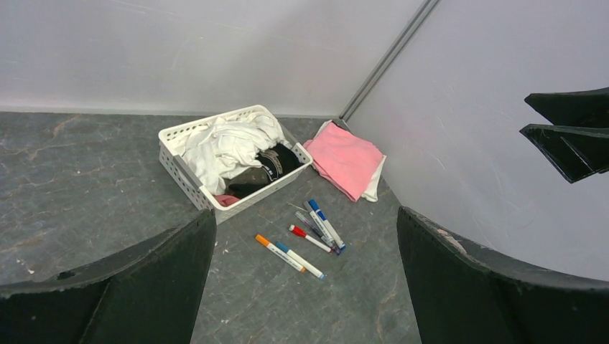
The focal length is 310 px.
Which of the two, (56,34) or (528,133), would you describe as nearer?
(528,133)

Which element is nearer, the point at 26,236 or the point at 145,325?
the point at 145,325

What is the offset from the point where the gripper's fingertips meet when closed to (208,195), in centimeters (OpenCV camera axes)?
(-17.9, 2.1, 40.7)

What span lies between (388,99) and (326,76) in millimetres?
228

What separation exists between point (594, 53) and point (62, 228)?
1.04 m

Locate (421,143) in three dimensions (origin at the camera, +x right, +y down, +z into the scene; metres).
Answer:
(0.342, -0.089, 0.941)

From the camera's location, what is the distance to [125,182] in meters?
0.58

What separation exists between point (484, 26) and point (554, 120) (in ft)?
1.60

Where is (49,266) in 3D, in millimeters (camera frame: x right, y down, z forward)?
(-383, 137, 452)

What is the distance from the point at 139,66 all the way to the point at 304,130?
478mm

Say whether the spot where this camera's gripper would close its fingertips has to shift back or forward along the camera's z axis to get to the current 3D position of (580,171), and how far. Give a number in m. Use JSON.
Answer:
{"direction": "forward", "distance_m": 0.196}

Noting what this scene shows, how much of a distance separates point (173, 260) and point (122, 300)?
1.06 inches

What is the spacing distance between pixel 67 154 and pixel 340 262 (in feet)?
1.94

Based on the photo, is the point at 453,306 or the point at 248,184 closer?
the point at 453,306

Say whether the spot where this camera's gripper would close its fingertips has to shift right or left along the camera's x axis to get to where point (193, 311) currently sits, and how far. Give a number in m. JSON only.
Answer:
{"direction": "left", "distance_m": 0.042}

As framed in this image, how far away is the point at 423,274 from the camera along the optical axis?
0.367ft

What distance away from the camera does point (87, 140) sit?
602 millimetres

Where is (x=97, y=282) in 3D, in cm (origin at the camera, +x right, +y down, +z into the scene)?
(-4.4, 2.3, 6.4)

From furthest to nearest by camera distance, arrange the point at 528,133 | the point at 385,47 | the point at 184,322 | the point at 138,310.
the point at 385,47 > the point at 528,133 > the point at 184,322 > the point at 138,310

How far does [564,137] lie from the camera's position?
1.117 feet

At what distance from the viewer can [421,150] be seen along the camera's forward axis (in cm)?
94.2

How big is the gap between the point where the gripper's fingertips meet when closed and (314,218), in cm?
60.7

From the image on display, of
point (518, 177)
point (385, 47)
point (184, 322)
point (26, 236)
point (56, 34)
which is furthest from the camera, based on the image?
point (385, 47)

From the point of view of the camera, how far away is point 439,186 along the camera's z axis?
910mm

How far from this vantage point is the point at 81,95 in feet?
2.07

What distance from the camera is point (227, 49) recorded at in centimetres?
70.7

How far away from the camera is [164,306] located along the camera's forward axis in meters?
0.09
